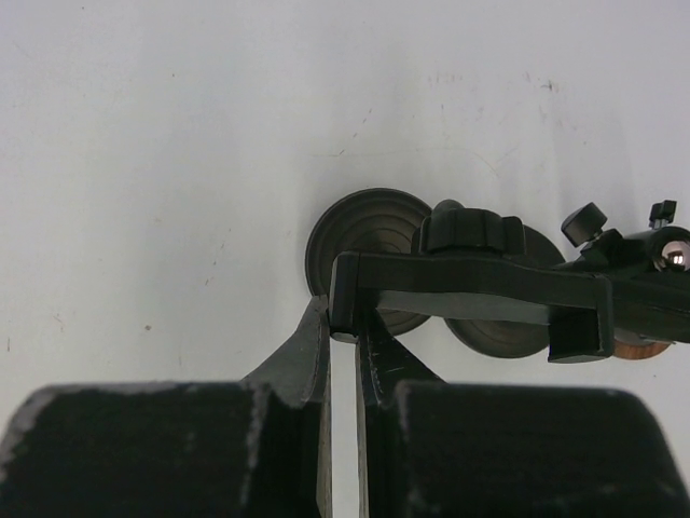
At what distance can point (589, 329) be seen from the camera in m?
0.127

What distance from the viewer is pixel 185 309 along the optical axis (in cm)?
33.4

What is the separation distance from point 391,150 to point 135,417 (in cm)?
35.7

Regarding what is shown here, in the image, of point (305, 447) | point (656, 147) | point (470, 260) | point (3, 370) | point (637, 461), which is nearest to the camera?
point (637, 461)

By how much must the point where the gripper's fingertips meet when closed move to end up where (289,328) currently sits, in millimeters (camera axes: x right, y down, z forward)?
(-47, 36, 188)

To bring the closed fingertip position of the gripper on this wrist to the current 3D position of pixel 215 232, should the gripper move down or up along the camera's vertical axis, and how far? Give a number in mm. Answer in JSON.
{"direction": "up", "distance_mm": 41}

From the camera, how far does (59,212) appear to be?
34.1cm

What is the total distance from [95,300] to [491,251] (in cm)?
32.2

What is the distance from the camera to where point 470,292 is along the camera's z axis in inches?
4.63

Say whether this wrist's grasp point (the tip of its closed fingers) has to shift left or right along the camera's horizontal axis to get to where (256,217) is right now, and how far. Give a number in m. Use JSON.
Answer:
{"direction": "left", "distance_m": 0.077}

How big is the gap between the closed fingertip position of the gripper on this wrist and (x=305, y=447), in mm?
82

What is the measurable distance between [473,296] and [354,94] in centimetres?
30.3

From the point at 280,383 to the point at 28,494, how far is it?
0.165 ft

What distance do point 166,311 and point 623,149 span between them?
1.391ft

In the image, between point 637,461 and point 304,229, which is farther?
point 304,229

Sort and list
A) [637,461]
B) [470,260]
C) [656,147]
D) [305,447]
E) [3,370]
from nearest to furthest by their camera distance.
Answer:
[637,461] → [305,447] → [470,260] → [3,370] → [656,147]

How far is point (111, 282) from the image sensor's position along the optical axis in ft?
1.096

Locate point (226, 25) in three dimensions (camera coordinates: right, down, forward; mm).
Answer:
(-112, -215, 380)

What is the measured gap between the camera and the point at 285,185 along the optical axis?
357mm

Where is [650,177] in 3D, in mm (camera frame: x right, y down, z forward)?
(273, -77, 378)

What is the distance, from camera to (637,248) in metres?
0.186

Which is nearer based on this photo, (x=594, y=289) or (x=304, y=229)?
(x=594, y=289)

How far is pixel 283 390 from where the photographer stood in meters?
0.075

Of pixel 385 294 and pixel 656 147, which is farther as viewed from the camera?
pixel 656 147

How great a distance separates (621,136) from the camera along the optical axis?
384mm

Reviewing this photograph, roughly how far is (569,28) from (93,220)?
466mm

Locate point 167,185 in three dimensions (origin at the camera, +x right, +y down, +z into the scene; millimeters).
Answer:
(-152, -64, 351)
